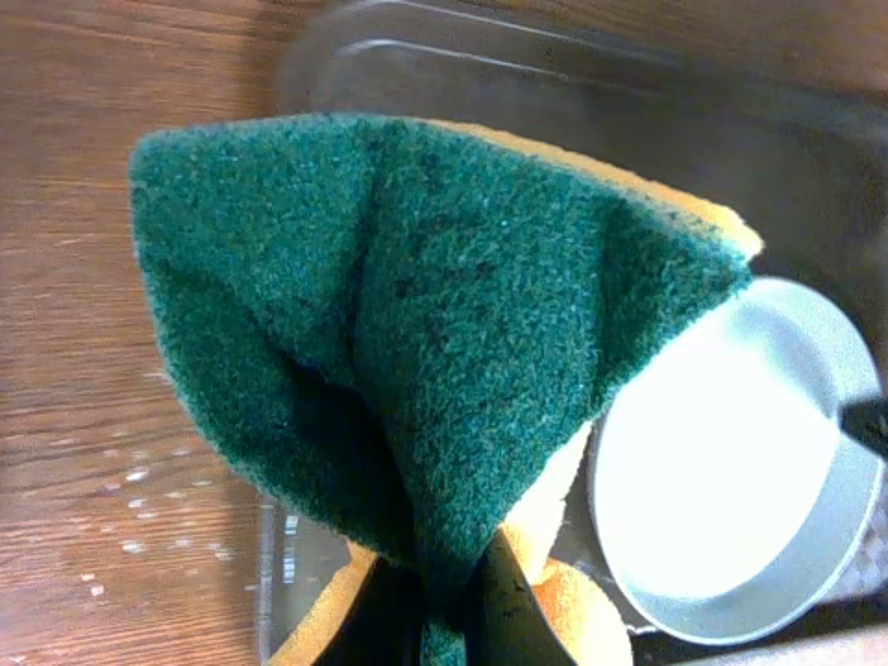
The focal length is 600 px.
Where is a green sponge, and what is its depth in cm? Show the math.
Location: (422, 278)
Edge pixels: (244, 122), (578, 428)
Apparent size = sqrt((578 - 244)^2 + (428 - 122)^2) = 453 px
Real size ≈ 5.9 cm
Distance from the camera = focal length * real size / apparent size = 600 * 5.9 / 453 = 7.8 cm
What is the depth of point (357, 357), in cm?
8.2
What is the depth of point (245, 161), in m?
0.077
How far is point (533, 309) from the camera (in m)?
0.077
